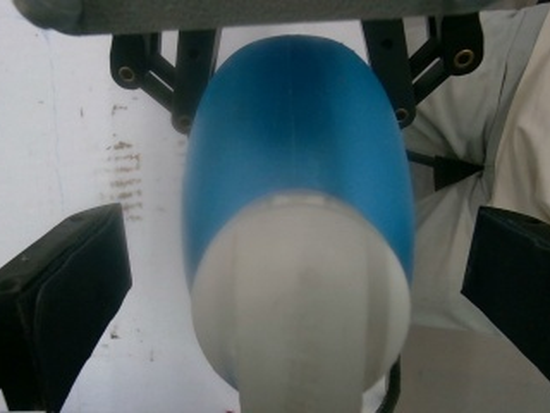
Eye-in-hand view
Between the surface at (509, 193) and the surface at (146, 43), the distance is 448 millimetres.
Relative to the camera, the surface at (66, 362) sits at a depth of 79 millimetres.
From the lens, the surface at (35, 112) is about 332 millimetres away.
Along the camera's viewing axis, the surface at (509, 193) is 429 millimetres out.
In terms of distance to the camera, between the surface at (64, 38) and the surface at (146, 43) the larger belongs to the surface at (64, 38).
